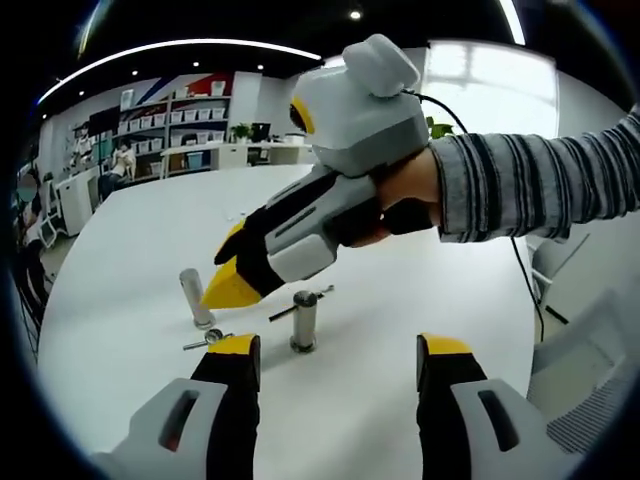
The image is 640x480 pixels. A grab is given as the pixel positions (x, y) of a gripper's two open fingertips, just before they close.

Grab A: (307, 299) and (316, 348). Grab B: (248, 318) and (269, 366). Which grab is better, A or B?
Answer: A

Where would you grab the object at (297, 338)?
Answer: [[265, 328], [328, 320]]

